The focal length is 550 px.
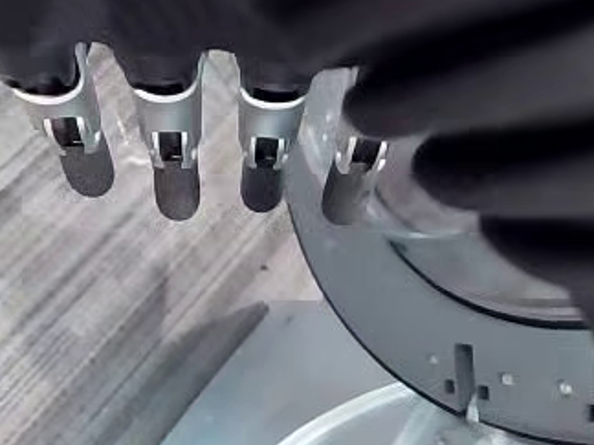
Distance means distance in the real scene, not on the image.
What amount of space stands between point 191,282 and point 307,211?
10.93 inches

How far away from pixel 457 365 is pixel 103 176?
252 millimetres

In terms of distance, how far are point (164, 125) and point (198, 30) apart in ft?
0.257

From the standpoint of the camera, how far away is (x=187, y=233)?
2.180ft

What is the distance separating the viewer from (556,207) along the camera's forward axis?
0.064 m

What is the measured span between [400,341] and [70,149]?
0.276 metres

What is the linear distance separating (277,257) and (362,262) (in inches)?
13.46

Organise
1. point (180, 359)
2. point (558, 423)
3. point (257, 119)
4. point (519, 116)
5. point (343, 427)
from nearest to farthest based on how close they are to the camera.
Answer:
point (519, 116) < point (257, 119) < point (558, 423) < point (343, 427) < point (180, 359)

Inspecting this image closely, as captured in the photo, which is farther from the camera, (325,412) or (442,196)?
(325,412)

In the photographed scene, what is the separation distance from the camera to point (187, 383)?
2.132 ft

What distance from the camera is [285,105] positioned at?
0.433 feet

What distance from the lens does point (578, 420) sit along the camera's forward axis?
0.280 m

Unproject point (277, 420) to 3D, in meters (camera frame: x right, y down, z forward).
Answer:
(-0.017, 0.176, 0.473)

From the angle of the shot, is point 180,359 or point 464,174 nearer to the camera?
point 464,174

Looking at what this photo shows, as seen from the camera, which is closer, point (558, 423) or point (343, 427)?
point (558, 423)

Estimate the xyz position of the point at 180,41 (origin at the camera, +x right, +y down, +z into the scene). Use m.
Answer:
(-0.017, -0.025, 0.081)

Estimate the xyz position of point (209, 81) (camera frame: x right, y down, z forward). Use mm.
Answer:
(-108, -170, 692)

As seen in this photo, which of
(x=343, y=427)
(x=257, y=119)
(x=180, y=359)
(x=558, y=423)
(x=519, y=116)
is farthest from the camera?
(x=180, y=359)

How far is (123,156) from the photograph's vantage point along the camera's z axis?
0.630 m

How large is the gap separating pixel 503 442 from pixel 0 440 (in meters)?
0.489

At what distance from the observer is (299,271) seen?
29.41 inches

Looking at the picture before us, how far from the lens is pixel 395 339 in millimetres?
375

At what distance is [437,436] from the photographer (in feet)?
1.201
